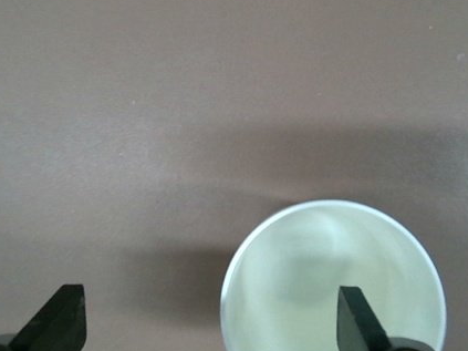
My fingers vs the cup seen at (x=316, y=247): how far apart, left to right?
Just about 0.05 meters right.

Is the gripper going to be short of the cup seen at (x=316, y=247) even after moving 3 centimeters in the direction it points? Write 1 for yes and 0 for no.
1

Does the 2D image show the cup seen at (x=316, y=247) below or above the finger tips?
The cup seen at (x=316, y=247) appears above the finger tips in the 2D image.

